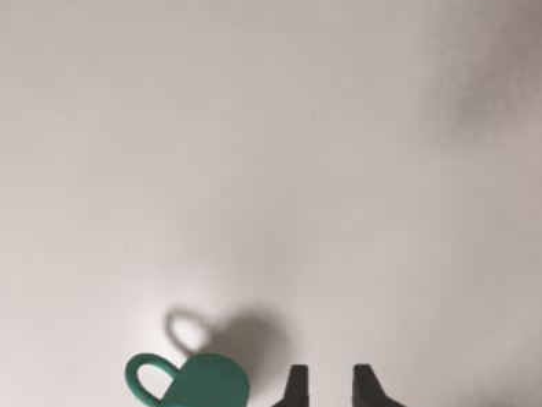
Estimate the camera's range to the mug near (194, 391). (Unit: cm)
Approx. 28.6 centimeters.
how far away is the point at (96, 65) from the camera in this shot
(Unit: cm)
Approx. 34.6 centimeters.
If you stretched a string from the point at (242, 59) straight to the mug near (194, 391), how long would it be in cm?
Approx. 25.6 centimeters.
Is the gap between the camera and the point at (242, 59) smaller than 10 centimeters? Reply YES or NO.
NO.
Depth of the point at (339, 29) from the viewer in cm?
Approx. 33.0 centimeters.
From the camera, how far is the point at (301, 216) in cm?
Approx. 34.3 centimeters.
